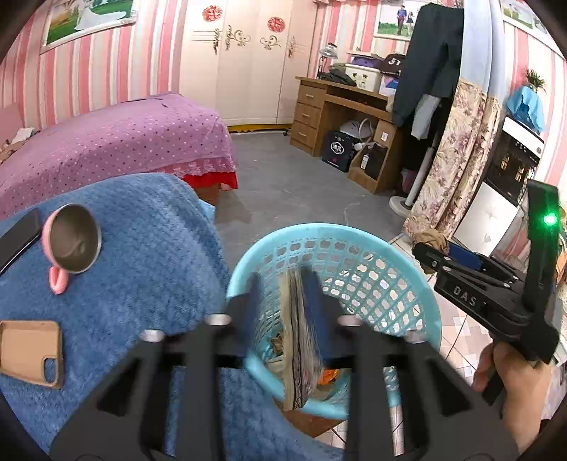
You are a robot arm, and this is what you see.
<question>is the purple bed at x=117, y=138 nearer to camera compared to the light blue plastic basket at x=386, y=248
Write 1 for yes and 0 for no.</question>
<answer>0</answer>
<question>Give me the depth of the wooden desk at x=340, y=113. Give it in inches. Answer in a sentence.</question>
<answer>The estimated depth of the wooden desk at x=340, y=113 from the camera is 69.7 inches.</answer>
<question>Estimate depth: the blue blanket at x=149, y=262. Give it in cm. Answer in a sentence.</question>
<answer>From the viewpoint of this photo, the blue blanket at x=149, y=262 is 20.1 centimetres away.</answer>
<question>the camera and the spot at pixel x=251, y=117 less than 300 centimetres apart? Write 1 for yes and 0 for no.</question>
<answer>1</answer>
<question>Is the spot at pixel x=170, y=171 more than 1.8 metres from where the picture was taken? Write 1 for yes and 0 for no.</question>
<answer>0</answer>
